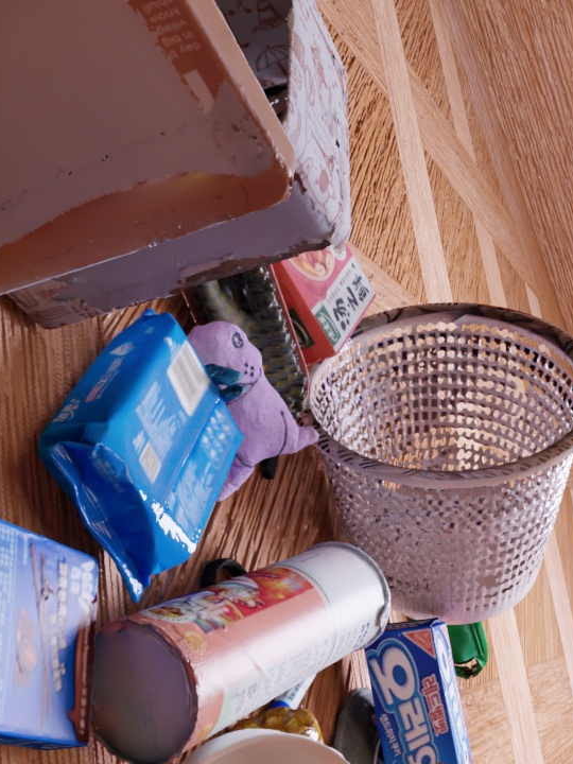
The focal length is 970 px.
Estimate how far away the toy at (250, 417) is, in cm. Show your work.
Endpoints: (194, 327), (278, 457)
Actual size ~ 9.8 cm
Size in pixels = sqrt((278 - 194)**2 + (457 - 327)**2) = 155 px
Distance = focal length * actual size / size in pixels = 970 * 9.8 / 155 = 61.3 cm
